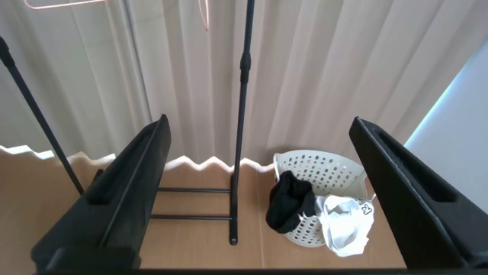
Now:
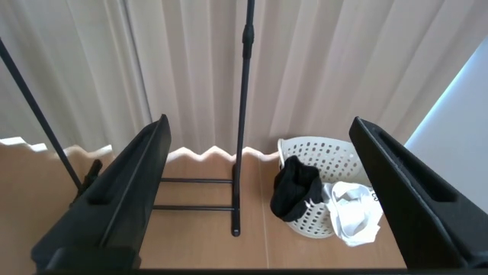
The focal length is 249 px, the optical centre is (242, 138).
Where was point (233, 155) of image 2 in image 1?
[231, 166]
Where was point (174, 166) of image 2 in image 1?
[174, 174]
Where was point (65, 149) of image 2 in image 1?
[69, 156]
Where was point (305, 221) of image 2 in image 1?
[299, 231]
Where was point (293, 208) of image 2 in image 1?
[287, 221]
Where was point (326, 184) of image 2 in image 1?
[319, 197]
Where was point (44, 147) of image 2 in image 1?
[51, 155]
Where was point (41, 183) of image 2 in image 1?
[46, 191]
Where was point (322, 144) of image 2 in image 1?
[317, 157]
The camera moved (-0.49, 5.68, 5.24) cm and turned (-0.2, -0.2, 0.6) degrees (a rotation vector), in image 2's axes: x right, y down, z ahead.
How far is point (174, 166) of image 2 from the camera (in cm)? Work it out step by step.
Match in image 1: (174, 174)
Lens distortion: small
Corrected for the turn = (174, 174) rotated by (0.2, 0.2, -0.6) degrees = (175, 174)
Shift in y = 174 − 166 = 8 px, too small to triangulate
Estimated depth ≈ 140.2 cm
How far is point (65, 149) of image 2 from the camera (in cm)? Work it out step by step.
Match in image 1: (69, 156)
Lens distortion: small
Corrected for the turn = (69, 156) rotated by (0.2, 0.2, -0.6) degrees = (71, 157)
Shift in y = 157 − 149 = 8 px, too small to triangulate
Estimated depth ≈ 139.3 cm
